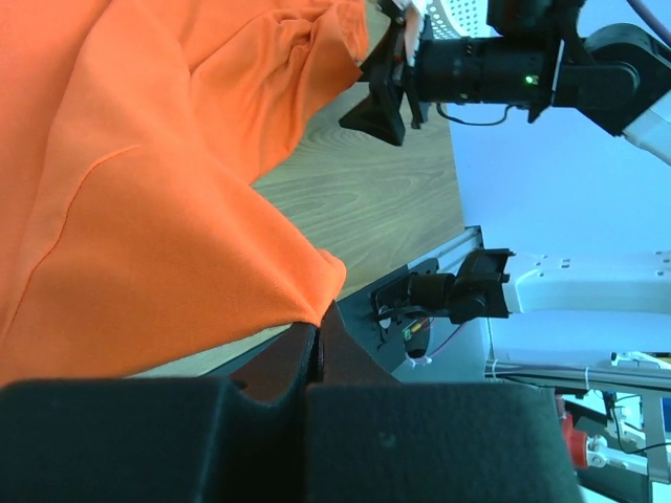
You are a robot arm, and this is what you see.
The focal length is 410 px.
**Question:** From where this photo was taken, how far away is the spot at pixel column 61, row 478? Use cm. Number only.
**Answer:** 2.9

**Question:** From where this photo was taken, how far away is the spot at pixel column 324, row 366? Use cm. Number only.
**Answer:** 8.5

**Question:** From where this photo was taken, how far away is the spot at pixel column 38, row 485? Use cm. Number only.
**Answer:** 2.9

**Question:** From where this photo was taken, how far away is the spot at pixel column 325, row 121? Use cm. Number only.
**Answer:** 47.3

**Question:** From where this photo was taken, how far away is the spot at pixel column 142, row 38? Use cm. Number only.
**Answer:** 28.6

